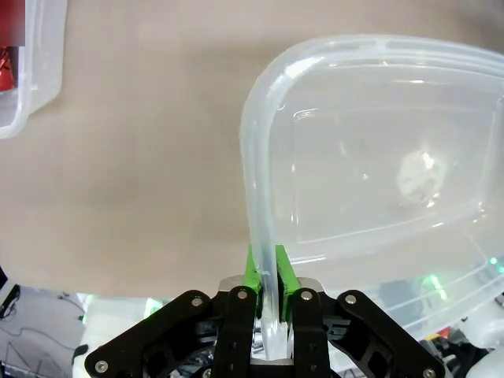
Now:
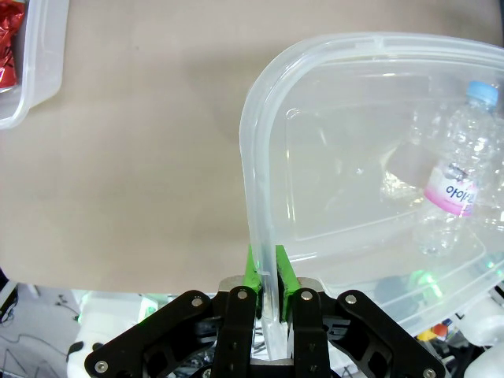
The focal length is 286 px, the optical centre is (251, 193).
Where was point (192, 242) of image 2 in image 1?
[199, 248]
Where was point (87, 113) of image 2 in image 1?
[88, 116]
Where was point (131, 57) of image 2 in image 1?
[135, 58]
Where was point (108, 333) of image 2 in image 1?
[111, 335]
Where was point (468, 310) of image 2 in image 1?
[472, 313]
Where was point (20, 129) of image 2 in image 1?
[20, 133]
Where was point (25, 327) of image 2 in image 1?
[27, 320]
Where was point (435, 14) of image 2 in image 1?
[450, 16]
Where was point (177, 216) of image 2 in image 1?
[183, 222]
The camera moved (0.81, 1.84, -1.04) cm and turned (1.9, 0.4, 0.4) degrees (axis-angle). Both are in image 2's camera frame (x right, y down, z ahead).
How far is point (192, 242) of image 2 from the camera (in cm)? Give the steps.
Same point in image 1: (199, 248)
Lens distortion: small
Corrected for the turn = (199, 248) rotated by (-1.9, -0.4, -0.4) degrees = (197, 258)
Parallax in y = 258 - 242 = 16 px
Pixels from centre = 258 - 193 = 65 px
Depth = (focal length · move down - pixels from centre · move ahead) / parallax = (286 · 1.84 - 65 · (-1.04)) / 16 = (526.24 - (-67.6)) / 16 = 593.84 / 16 = 37.1 cm
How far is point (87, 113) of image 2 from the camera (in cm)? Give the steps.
Same point in image 1: (88, 116)
Lens distortion: too large to triangulate
Estimated depth ≈ 28.7 cm
